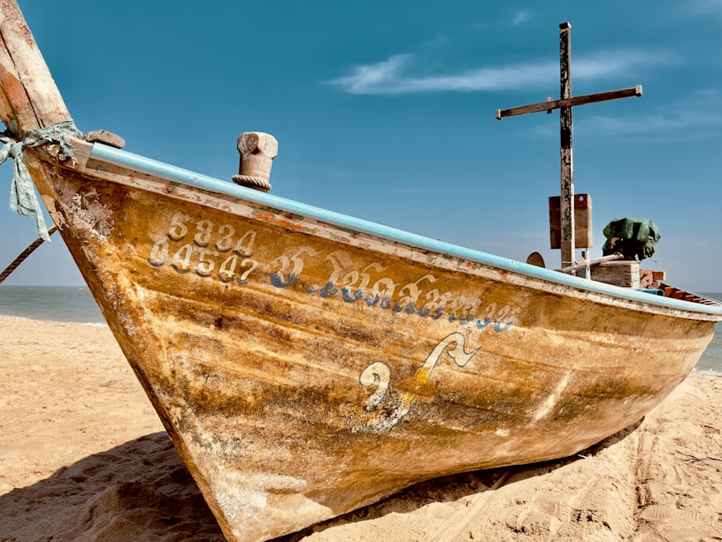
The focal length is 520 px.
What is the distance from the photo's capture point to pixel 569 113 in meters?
5.65

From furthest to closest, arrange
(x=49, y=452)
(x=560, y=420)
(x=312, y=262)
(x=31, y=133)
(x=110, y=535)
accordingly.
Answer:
(x=49, y=452) → (x=560, y=420) → (x=110, y=535) → (x=312, y=262) → (x=31, y=133)

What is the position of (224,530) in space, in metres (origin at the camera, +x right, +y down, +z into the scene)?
(-0.71, 1.33, 2.72)

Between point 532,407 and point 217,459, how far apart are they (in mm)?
1923

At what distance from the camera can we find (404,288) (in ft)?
8.76

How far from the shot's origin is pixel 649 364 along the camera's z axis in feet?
13.2

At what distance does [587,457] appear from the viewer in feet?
13.6

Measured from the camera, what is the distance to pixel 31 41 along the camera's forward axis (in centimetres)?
202

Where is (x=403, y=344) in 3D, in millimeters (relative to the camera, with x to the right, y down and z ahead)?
(218, 387, 2767)

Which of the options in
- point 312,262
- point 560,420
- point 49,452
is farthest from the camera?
point 49,452

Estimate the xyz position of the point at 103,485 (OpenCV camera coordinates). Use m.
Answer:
(-1.95, 1.62, 3.93)

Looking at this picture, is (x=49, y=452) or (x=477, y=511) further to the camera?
(x=49, y=452)

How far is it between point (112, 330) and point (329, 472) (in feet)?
4.54

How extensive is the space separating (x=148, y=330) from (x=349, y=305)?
37.6 inches

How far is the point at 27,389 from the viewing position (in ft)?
22.2

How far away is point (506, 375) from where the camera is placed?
312cm

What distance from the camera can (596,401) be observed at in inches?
148

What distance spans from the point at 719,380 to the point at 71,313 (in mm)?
28625

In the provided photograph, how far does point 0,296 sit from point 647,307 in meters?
60.4

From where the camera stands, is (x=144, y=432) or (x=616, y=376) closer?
(x=616, y=376)

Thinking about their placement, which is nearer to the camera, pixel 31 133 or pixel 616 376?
pixel 31 133

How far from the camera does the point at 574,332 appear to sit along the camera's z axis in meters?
3.28

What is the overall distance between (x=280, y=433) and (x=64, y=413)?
434 cm
